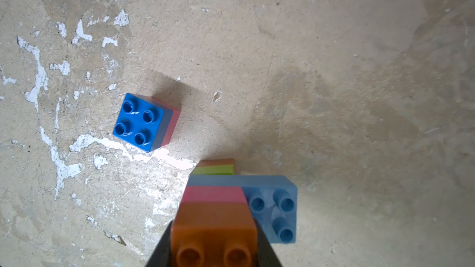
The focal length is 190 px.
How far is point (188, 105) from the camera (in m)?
0.172
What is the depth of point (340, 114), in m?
0.154
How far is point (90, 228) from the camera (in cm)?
19.2
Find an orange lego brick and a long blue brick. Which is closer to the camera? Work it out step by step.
Orange lego brick: at (214, 229), depth ≈ 6.9 cm
Long blue brick: at (271, 192), depth ≈ 10.8 cm
Compare the depths: 6.9 < 10.8
Answer: orange lego brick
